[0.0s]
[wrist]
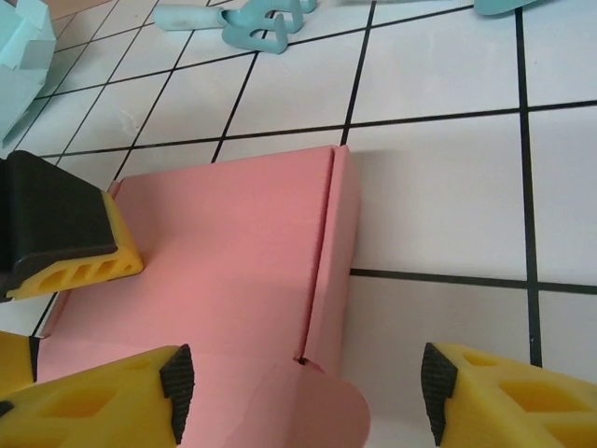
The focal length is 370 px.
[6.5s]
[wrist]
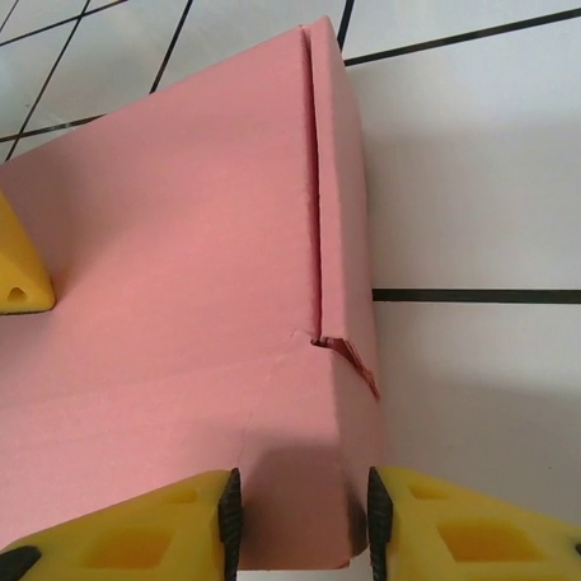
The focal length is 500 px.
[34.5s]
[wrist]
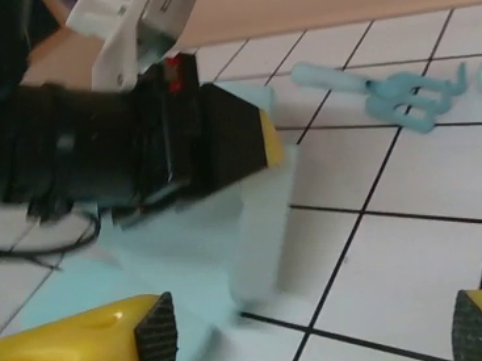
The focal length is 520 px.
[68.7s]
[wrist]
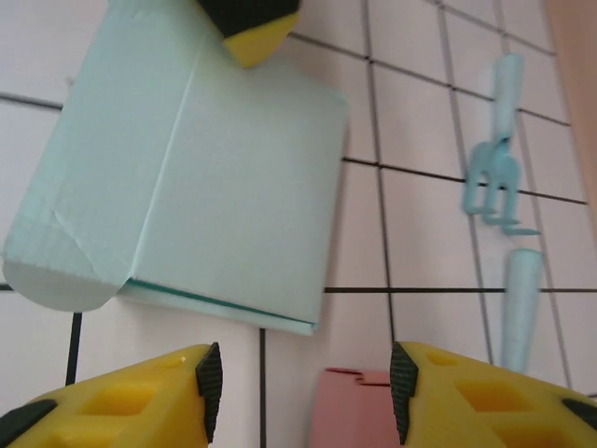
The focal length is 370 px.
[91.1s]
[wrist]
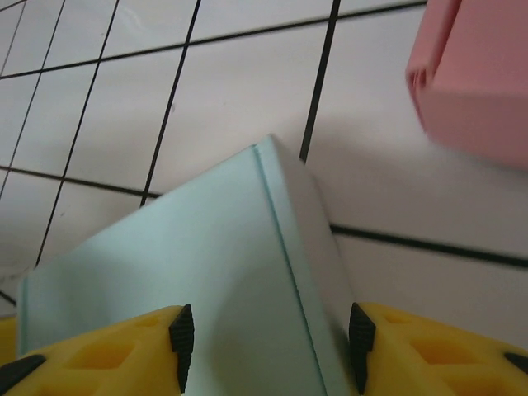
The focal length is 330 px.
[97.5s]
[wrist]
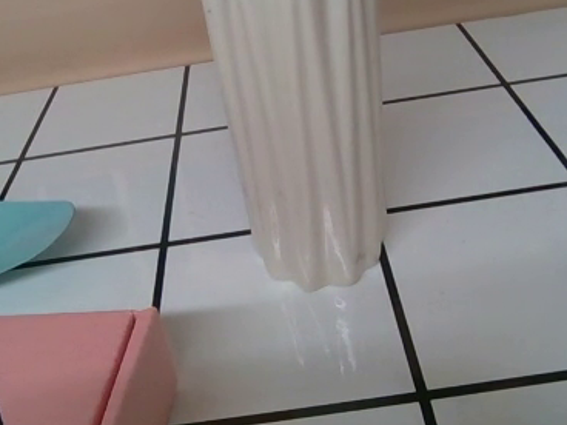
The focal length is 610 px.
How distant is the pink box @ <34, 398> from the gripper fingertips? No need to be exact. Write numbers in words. Eleven centimetres
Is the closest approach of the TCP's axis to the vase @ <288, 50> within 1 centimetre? No
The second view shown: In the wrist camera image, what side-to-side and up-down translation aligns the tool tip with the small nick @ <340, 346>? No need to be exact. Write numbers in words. Right by one centimetre / up by two centimetres
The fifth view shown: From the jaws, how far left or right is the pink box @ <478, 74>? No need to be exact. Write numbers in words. Right by five centimetres
